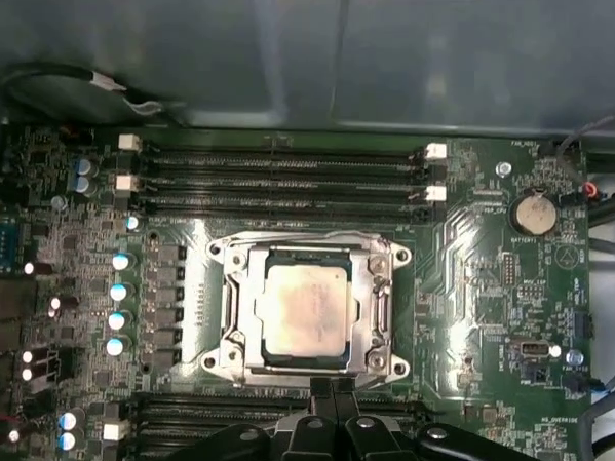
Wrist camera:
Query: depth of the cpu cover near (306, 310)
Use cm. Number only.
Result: 19.5
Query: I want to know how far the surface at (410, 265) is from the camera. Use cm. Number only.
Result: 20.5
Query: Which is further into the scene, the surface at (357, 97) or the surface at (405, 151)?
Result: surface at (405, 151)
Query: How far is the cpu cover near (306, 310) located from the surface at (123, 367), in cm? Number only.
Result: 9.6
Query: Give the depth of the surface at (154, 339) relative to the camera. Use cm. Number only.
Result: 19.5
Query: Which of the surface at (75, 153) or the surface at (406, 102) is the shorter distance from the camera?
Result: surface at (406, 102)
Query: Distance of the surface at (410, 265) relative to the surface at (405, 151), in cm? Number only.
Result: 5.8
